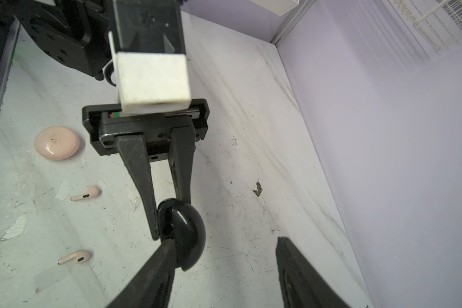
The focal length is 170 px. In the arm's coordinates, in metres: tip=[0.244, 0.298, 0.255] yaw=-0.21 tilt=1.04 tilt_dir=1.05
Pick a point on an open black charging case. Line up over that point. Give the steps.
Open black charging case: pixel (187, 233)
Where the gripper would land: (199, 248)
Offset right in the image ~ -0.010 m
Offset up in the image ~ 0.009 m
Image right, in the arm's axes = (cos(yaw), sin(yaw)) = (cos(-0.21), sin(-0.21)) = (0.978, -0.208)
Image up, in the arm's axes = (-sin(yaw), cos(yaw)) = (0.208, 0.978)
Move = offset right * image right + offset up * image up = -0.010 * (0.978, -0.208) + 0.009 * (0.208, 0.978) = (-0.008, 0.011) m
Target = tip + move = (0.244, 0.298) + (-0.008, 0.011) = (0.236, 0.309) m
Distance to move = sqrt((-0.008)**2 + 0.011**2) = 0.014 m
Lined up already (within 0.02 m)? 0.014 < 0.02, so yes
